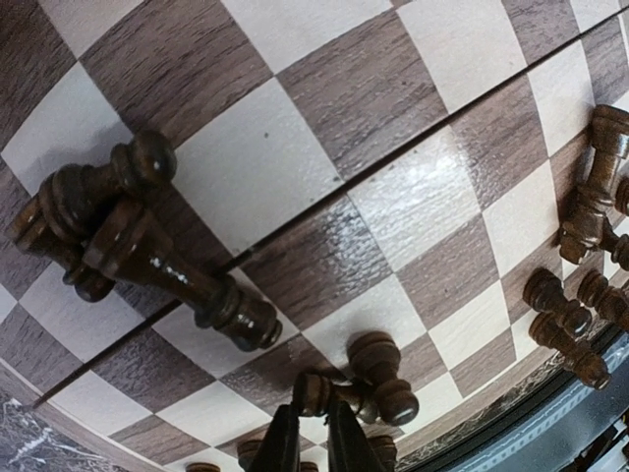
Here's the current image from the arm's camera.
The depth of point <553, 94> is 7.5 cm.
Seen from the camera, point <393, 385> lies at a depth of 8.9 cm.
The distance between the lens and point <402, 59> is 6.5 cm.
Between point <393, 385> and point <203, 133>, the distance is 8.3 cm.
